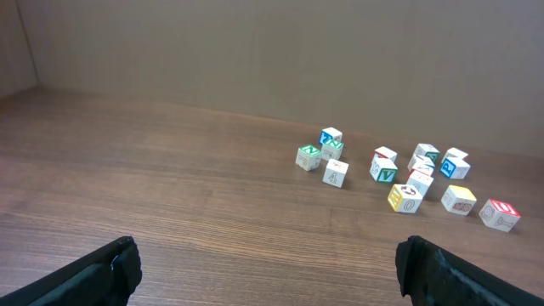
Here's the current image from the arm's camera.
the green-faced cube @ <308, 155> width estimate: 39 mm
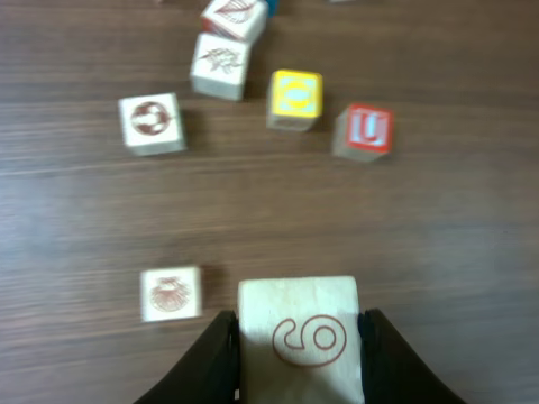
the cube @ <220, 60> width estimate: 33 mm
